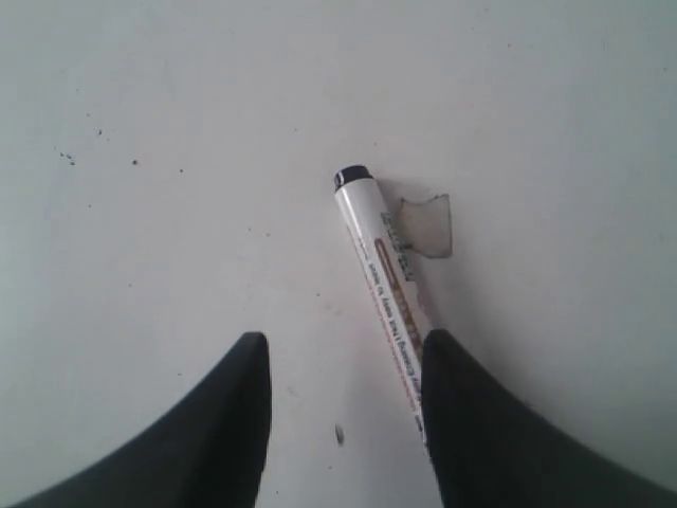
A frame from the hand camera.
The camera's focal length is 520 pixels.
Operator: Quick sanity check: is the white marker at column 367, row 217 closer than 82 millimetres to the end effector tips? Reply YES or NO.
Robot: YES
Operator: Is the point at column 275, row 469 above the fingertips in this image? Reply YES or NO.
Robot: NO
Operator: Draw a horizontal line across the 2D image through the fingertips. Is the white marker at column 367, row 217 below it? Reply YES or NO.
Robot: NO
